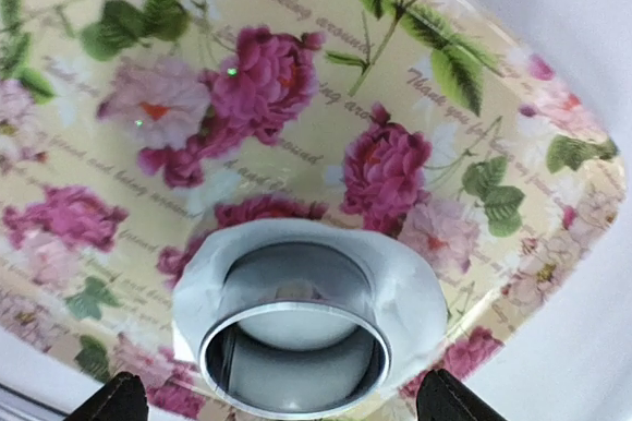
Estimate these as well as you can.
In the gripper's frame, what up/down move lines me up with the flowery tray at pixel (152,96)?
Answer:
7 cm up.
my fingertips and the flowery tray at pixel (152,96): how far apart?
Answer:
~10 cm.
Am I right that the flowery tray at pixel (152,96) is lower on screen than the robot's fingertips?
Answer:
No.
